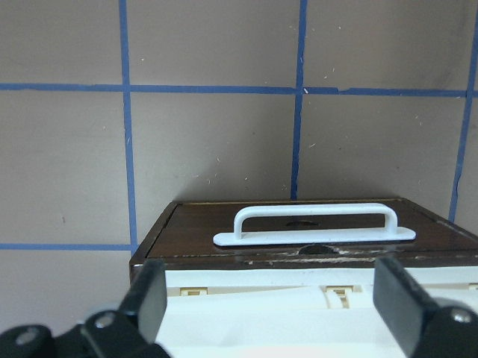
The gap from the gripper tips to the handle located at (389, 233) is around 9.4 in.
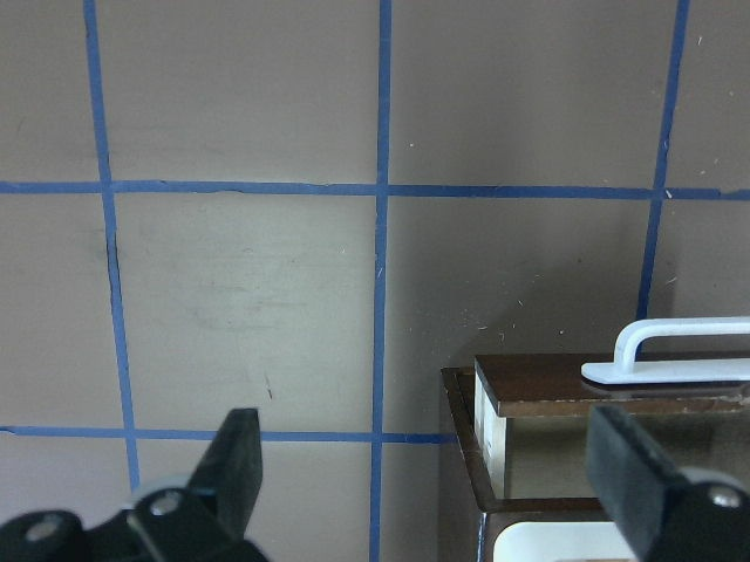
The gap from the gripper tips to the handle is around 8.9 in.
